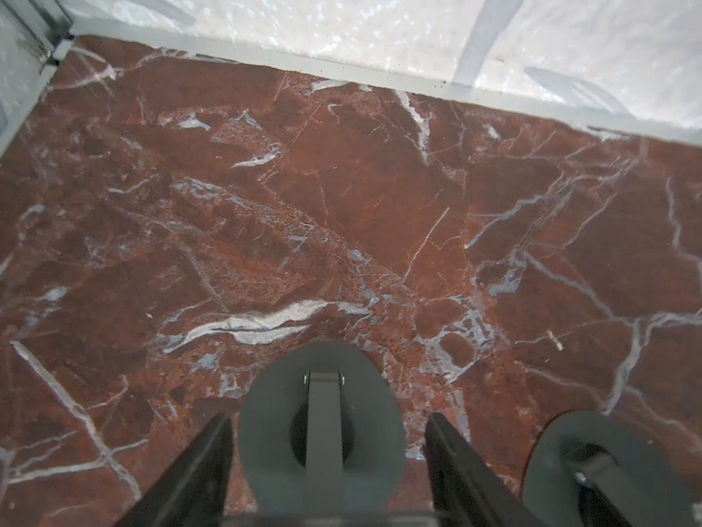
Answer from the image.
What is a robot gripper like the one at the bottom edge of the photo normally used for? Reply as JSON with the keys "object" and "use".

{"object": "gripper", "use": "grasping and holding objects so they can be moved"}

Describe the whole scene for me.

The camera looks down on a reddish-brown marble-patterned surface with white and grey veins. Two dark grey objects with round bases and upright arms stand near the bottom, one between a pair of dark gripper fingers and one towards the right corner. A pale, shiny patterned surface runs along the top edge.

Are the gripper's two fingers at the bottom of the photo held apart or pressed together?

The two fingers are held apart, with a gap between them.

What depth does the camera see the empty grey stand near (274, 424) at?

around 152 mm

